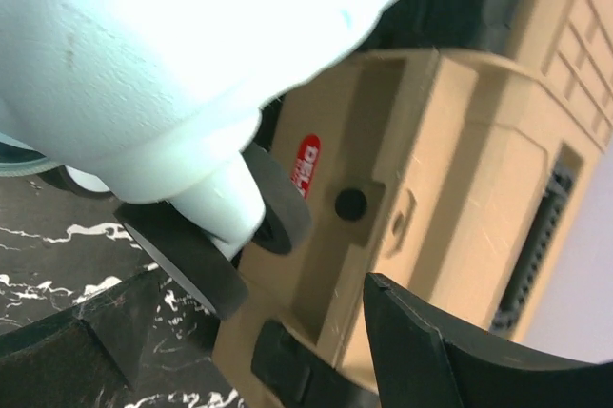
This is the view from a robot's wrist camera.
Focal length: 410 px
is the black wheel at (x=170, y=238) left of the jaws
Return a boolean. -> true
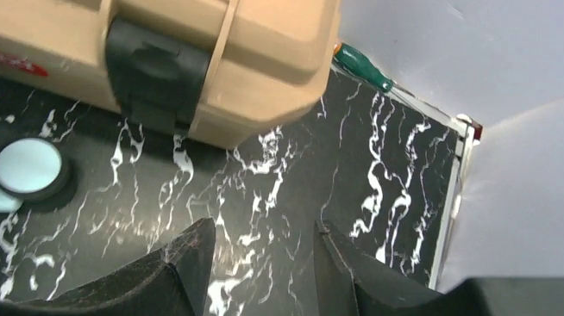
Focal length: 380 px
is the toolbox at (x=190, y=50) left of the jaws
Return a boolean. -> true
